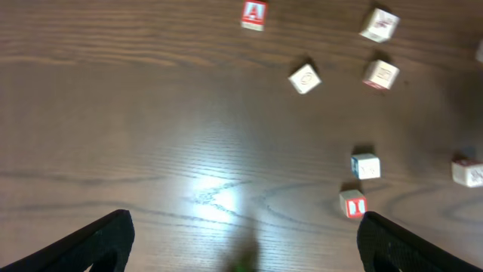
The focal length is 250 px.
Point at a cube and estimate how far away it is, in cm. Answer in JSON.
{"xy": [253, 15], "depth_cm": 33.3}
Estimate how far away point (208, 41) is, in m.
0.37
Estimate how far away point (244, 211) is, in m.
0.41
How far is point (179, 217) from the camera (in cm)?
42.1
